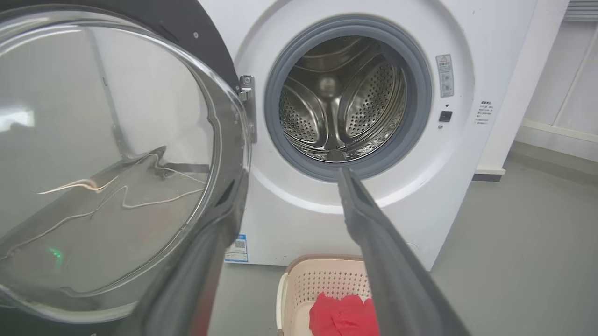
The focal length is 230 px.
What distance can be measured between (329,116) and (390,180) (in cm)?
41.1

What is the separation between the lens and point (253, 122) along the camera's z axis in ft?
1.589

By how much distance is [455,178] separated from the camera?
0.523 metres

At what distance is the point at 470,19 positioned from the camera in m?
0.388

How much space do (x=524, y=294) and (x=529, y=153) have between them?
47.67 inches

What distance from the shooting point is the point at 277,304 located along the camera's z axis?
16.85 inches

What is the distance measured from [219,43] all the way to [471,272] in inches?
36.39

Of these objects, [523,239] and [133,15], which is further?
[523,239]

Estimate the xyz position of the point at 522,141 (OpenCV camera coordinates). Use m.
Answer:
(1.558, -0.134, 1.541)

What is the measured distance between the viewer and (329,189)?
568mm

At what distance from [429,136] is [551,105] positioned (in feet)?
5.450

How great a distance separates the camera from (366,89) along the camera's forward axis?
839mm

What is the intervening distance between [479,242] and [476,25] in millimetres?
769

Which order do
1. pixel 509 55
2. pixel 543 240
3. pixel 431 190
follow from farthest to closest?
pixel 543 240, pixel 431 190, pixel 509 55

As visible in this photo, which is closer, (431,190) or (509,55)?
(509,55)

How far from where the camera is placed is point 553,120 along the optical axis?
56.53 inches

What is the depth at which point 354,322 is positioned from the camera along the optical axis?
47.5 cm

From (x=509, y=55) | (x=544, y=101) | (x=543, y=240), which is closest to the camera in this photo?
(x=509, y=55)

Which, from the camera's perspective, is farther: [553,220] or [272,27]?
[553,220]

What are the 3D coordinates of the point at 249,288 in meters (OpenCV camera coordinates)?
(-0.138, 0.361, 0.641)

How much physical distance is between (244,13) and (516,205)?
4.373 feet

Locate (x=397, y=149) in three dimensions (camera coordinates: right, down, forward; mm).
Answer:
(224, -25, 520)

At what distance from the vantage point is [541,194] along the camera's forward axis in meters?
1.081
